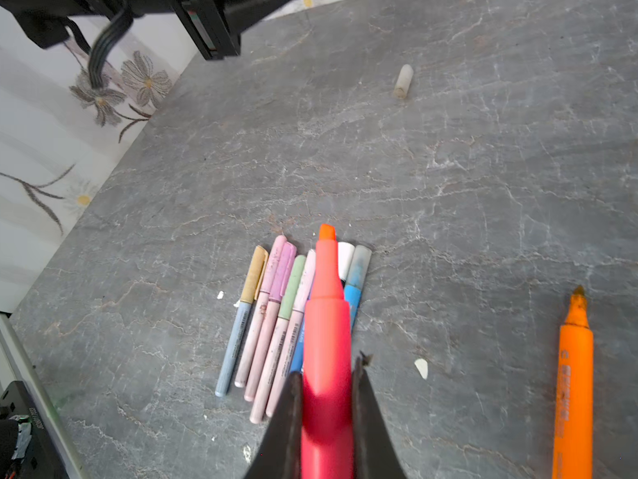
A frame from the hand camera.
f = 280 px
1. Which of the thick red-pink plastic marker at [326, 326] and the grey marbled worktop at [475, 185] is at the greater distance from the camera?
the grey marbled worktop
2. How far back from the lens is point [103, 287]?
0.424 m from the camera.
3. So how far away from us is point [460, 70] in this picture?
I'd say 0.296 m.
